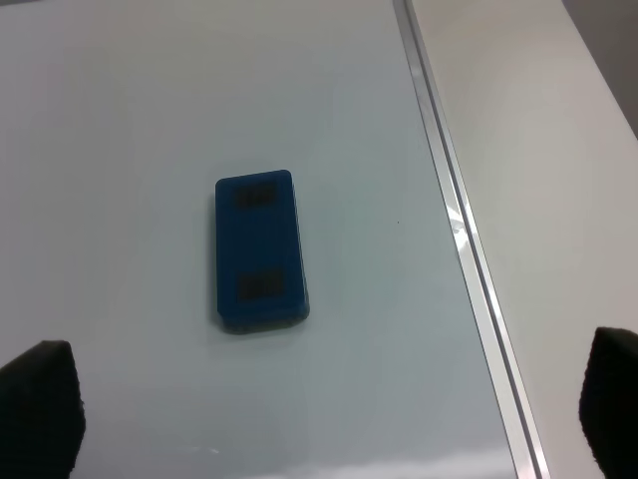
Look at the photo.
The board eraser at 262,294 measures 2.2 inches across.
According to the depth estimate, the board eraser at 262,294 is 14.9 inches from the camera.
